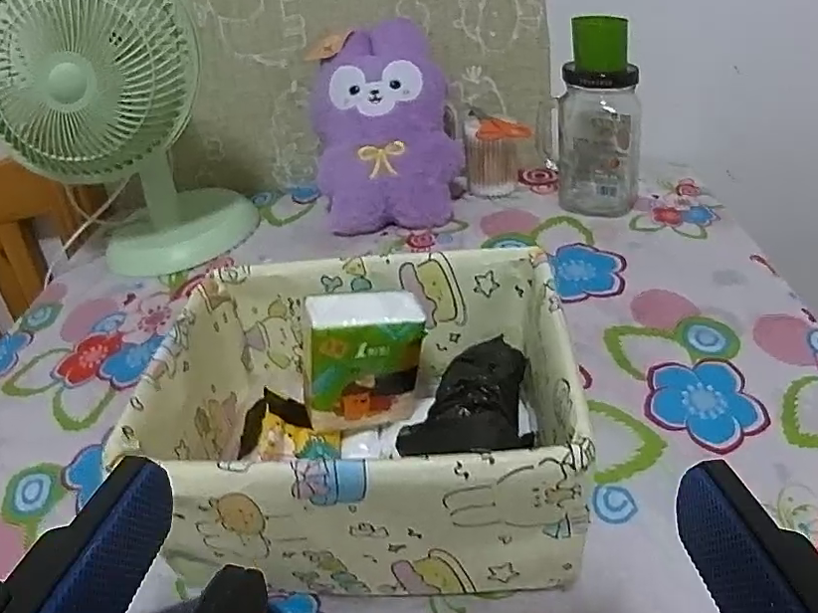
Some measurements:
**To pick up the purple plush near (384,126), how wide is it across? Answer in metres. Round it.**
Something like 0.13 m.

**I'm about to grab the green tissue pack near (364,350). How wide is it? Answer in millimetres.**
Looks like 52 mm.

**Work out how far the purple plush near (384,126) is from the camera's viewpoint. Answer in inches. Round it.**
22 in or so.

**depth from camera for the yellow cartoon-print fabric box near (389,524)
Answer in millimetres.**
Its depth is about 226 mm.

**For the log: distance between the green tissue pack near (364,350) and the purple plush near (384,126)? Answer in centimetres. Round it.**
Roughly 33 cm in a straight line.

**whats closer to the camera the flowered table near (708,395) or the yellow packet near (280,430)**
The yellow packet, it seems.

